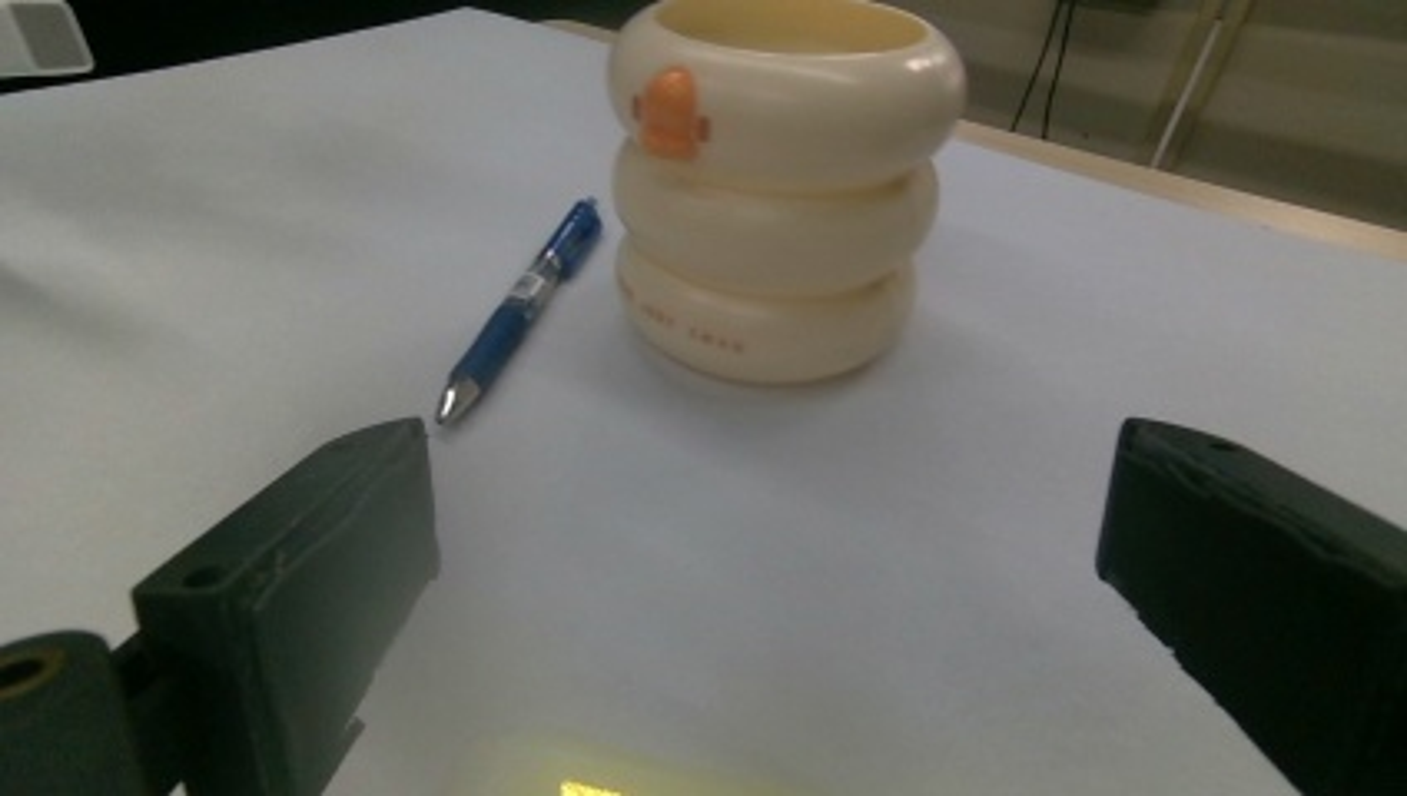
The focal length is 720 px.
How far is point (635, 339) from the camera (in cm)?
24.9
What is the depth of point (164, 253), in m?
0.28
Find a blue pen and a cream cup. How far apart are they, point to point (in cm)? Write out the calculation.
Blue pen: pixel (519, 306), depth ~ 24.7 cm
Cream cup: pixel (781, 184), depth ~ 18.4 cm
Offset in the image plane ~ 8.6 cm
Depth offset = 24.7 - 18.4 = 6.3 cm
Total distance = sqrt(offset in the image plane**2 + depth offset**2) = sqrt(8.6**2 + 6.3**2) = 10.7 cm
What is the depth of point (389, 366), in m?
0.23
